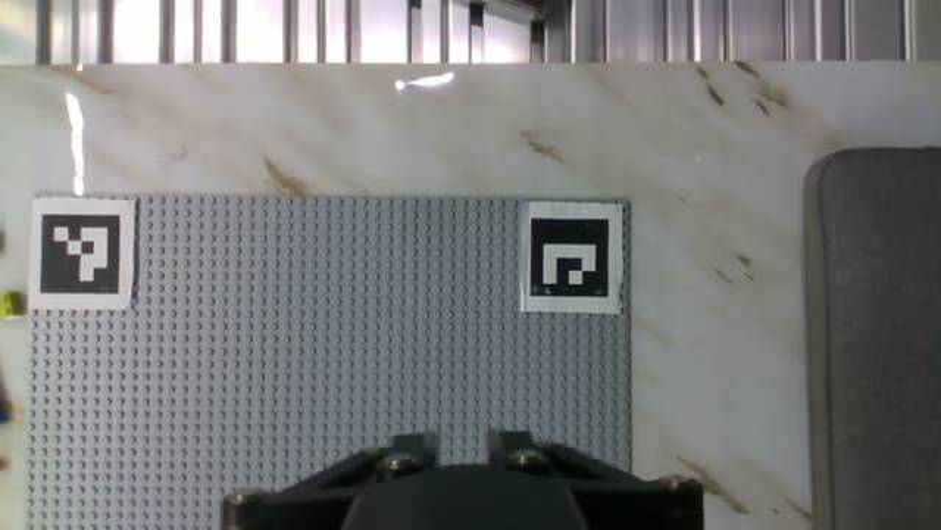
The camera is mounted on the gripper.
Question: Exceeds 40 millimeters in width: the black-and-white marker at (574, 230)?
Answer: Yes.

Question: What's the length of the vector from the grey baseplate at (325, 331) to the black-and-white marker at (574, 230) (mm)? Roughly is fine.
Answer: ~173 millimeters.

Question: depth of the black-and-white marker at (574, 230)
Report lengths in mm. Roughly is fine.
Answer: ~428 millimeters.

